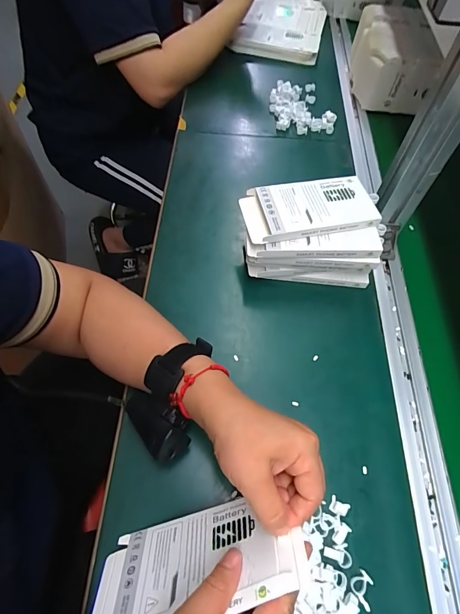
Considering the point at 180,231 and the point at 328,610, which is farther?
the point at 180,231

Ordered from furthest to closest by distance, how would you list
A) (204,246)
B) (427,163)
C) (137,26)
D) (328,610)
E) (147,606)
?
(137,26) > (204,246) > (427,163) > (328,610) > (147,606)

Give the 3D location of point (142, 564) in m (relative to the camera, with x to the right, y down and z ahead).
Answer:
(-0.072, 0.212, 0.284)

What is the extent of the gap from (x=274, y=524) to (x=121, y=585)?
0.14 meters

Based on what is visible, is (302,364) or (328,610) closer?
(328,610)

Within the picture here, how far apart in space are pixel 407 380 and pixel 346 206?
0.22 meters

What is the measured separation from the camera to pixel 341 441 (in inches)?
13.88

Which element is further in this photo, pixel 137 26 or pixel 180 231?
pixel 137 26

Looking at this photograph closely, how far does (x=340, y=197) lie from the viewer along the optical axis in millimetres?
415

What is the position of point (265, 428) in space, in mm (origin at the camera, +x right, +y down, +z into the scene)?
(27, 90, 256)

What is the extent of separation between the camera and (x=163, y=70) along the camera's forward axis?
2.085 feet

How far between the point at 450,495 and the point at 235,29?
83.2cm

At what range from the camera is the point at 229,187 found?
1.743 ft

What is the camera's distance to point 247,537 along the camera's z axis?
10.50 inches

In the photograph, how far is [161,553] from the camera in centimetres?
28.5

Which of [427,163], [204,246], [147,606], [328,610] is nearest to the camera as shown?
[147,606]

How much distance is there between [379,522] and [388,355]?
177mm

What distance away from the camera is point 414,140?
14.53 inches

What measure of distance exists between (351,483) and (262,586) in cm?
14.7

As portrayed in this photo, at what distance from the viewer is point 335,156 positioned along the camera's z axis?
0.56 meters

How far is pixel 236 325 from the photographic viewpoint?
422 mm

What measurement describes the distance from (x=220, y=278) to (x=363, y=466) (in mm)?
266

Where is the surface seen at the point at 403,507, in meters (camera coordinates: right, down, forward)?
(0.167, 0.193, 0.326)
